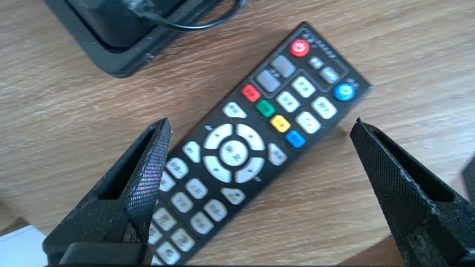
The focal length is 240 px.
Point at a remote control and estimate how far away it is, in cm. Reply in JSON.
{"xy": [286, 105], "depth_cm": 12.6}
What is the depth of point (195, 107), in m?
0.147
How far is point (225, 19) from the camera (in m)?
0.116
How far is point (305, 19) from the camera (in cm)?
13.8
